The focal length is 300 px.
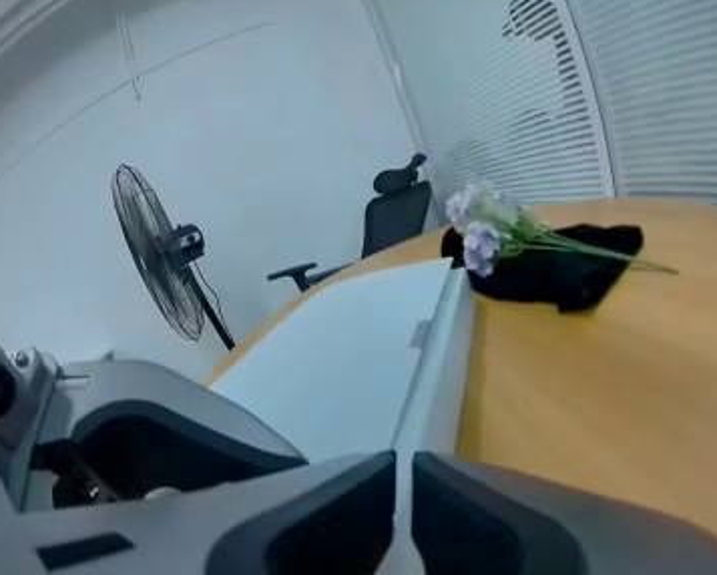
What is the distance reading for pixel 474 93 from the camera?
98.3 cm

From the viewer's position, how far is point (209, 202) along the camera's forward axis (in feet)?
5.653

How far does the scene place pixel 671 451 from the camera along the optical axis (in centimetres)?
10.2

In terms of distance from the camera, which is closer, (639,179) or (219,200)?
(639,179)

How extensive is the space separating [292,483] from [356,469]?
0.070 ft

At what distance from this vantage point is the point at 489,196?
1.290 ft

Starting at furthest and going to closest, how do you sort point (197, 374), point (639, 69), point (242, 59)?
1. point (197, 374)
2. point (242, 59)
3. point (639, 69)

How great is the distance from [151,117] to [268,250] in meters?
1.101

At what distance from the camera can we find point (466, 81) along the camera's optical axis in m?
0.994

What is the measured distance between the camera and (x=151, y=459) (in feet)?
0.370

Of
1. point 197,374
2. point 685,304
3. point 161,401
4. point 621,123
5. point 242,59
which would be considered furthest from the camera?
point 197,374

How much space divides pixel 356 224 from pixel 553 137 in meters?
1.252

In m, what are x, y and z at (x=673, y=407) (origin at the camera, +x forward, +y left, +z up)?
(0.123, -0.203, -0.078)

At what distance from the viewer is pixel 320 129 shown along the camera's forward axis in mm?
1701

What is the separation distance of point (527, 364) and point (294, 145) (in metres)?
1.811

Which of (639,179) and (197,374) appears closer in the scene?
(639,179)

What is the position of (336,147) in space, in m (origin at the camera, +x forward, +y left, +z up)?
(1.729, 0.146, 0.828)

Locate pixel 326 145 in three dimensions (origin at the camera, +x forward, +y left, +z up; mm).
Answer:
(1724, 205, 838)

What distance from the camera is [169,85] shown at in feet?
5.059

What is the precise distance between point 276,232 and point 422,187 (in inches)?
37.53

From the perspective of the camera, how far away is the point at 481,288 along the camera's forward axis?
1.293 ft

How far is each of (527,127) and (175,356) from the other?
7.460 feet

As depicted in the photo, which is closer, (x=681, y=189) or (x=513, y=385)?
(x=513, y=385)
